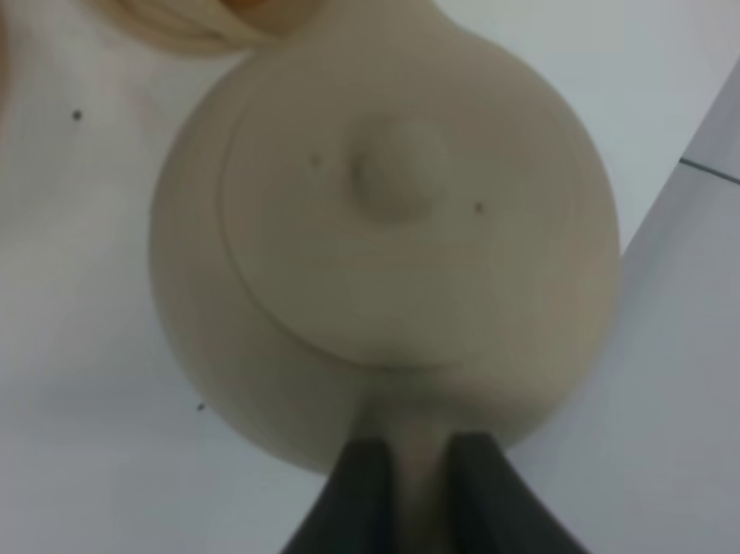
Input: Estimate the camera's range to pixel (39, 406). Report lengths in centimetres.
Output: 23.4 cm.
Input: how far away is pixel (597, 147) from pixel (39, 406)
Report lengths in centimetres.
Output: 26.1 cm.
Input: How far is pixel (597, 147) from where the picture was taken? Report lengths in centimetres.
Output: 36.0 cm.
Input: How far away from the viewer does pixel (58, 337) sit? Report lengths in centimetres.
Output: 22.7 cm.
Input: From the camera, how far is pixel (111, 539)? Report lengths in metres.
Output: 0.276 m.
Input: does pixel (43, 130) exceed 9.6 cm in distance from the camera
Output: Yep.
